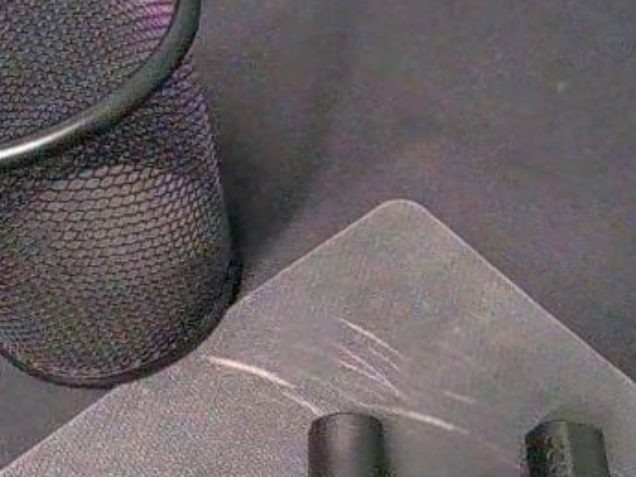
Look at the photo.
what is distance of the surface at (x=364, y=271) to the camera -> It's about 9.1 in away.
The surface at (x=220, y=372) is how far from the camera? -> Somewhere near 8.3 in.
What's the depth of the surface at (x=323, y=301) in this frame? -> Roughly 8.8 in from the viewpoint.
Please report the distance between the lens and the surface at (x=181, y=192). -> Estimated at 6.8 in.
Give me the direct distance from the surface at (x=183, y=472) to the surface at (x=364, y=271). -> That's roughly 3.3 in.
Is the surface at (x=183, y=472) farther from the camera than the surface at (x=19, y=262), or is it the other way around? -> The surface at (x=183, y=472), it's more distant.
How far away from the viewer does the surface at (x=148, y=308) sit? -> Its depth is about 7.4 in.
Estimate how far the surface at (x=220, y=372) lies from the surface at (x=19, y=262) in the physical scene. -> ~2.9 in
